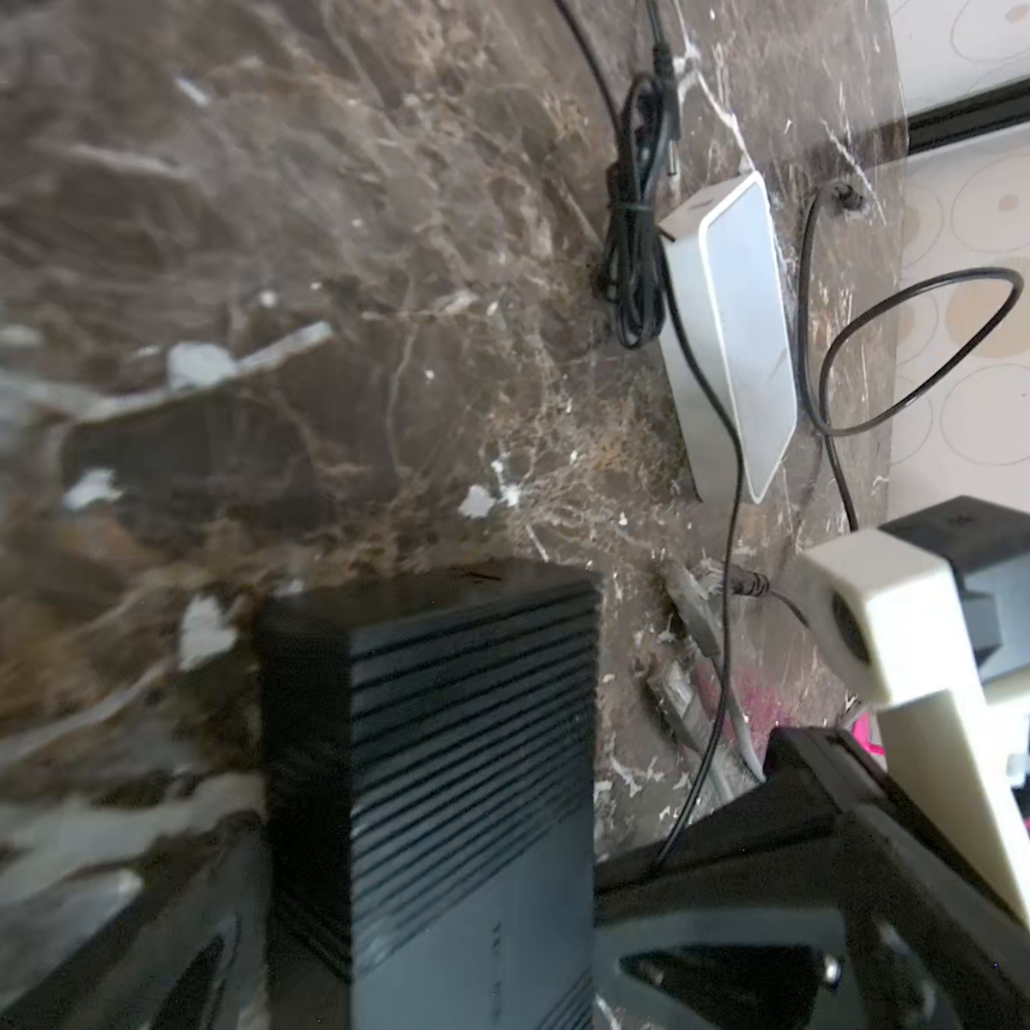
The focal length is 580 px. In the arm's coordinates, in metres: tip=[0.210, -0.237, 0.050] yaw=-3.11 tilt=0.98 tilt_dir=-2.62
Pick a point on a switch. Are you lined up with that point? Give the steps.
Switch: at (437, 758)
Going straight down, the gripper lands at: (478, 817)
Gap right in the picture ≈ -0.010 m
Gap up in the picture ≈ 0.013 m
Picture right, in the arm's axes = (cos(yaw), sin(yaw)) = (cos(-3.11), sin(-3.11)) = (-1.000, -0.032)
Picture up, in the arm's axes = (-sin(yaw), cos(yaw)) = (0.032, -1.000)
Move = gap right × picture right + gap up × picture up = -0.010 × (-1.000, -0.032) + 0.013 × (0.032, -1.000) = (0.010, -0.013) m
Goal = tip + move = (0.210, -0.237) + (0.010, -0.013) = (0.220, -0.250) m
Length of the move = √(0.010² + (-0.013)²) = 0.016 m
Lined up (within 0.02 m)? 0.016 < 0.02, so yes
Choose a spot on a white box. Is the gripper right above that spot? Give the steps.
White box: at (739, 329)
Going straight down, the gripper lands at: (478, 817)
Gap right in the picture ≈ 0.137 m
Gap up in the picture ≈ 0.106 m
Picture right, in the arm's axes = (cos(yaw), sin(yaw)) = (cos(-3.11), sin(-3.11)) = (-1.000, -0.032)
Picture up, in the arm's axes = (-sin(yaw), cos(yaw)) = (0.032, -1.000)
Move = gap right × picture right + gap up × picture up = 0.137 × (-1.000, -0.032) + 0.106 × (0.032, -1.000) = (-0.134, -0.110) m
Goal = tip + move = (0.210, -0.237) + (-0.134, -0.110) = (0.076, -0.347) m
Length of the move = √((-0.134)² + (-0.110)²) = 0.173 m
Lined up (within 0.02 m)? 0.173 ≥ 0.02, so no
